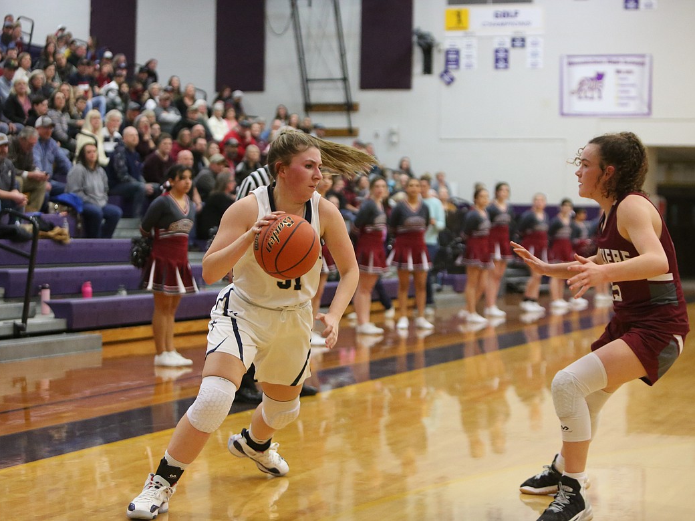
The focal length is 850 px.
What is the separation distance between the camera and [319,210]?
352 cm

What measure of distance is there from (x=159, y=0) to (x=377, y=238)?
1186cm

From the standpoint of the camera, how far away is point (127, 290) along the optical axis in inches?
348

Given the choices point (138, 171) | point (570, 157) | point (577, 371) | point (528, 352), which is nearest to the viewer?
point (577, 371)

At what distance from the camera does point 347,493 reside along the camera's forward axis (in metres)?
3.62

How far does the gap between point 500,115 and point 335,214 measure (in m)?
15.6

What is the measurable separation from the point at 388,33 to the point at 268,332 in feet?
53.1

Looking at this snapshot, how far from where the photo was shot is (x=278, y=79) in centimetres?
1920

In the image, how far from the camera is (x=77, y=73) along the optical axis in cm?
1319

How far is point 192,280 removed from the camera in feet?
22.9

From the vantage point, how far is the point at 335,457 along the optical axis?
4218 millimetres

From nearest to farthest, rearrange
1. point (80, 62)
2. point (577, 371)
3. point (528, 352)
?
point (577, 371)
point (528, 352)
point (80, 62)

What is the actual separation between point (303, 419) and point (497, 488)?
1.64 metres

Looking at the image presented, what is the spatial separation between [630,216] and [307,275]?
1.28 meters

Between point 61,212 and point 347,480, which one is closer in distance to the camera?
point 347,480

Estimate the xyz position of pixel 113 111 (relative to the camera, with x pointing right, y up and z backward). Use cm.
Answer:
(-303, 193, -1092)

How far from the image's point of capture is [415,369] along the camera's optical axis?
23.2 feet

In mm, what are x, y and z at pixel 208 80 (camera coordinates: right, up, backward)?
(-3147, 4087, -19201)

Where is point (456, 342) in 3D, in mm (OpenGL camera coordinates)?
(1128, -857, -8818)

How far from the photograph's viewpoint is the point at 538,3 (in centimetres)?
1812

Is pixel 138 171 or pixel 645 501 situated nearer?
pixel 645 501

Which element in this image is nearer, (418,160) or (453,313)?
(453,313)

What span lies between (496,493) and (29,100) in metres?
8.94
